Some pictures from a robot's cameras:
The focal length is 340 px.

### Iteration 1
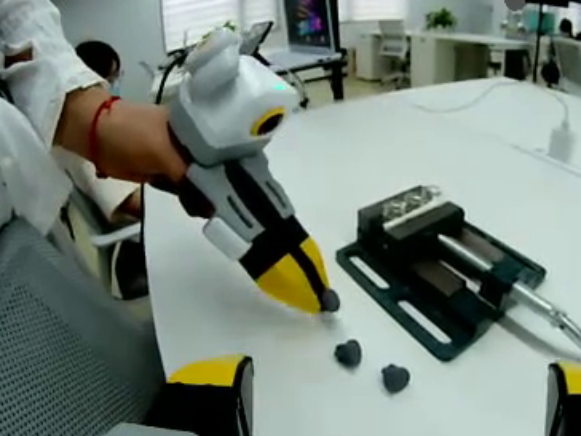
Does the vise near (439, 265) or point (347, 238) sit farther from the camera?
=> point (347, 238)

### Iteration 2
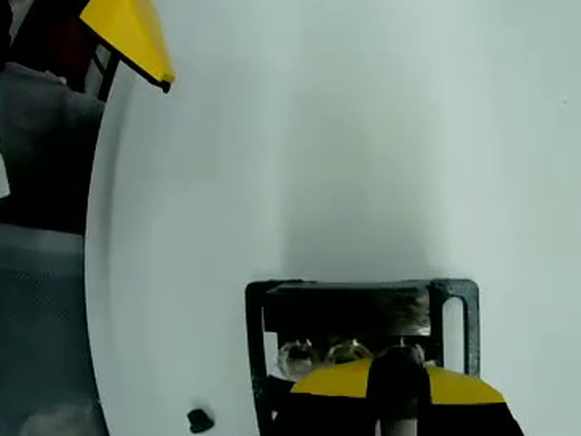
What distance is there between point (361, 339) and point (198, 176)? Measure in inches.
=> 6.2 inches
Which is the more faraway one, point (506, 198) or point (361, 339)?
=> point (506, 198)
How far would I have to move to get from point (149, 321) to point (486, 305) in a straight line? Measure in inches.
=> 9.2 inches
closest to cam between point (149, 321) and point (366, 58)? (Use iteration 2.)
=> point (366, 58)
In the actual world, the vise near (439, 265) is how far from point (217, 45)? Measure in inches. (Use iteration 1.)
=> 9.0 inches
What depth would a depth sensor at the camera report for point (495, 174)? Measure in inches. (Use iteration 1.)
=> 15.9 inches
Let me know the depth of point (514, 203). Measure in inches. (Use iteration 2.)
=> 6.4 inches
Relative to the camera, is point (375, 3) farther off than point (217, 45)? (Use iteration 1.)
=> yes
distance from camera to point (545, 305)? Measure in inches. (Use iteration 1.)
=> 7.0 inches
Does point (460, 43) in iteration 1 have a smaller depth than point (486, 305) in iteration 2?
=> no
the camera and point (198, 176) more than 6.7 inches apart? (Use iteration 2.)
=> yes
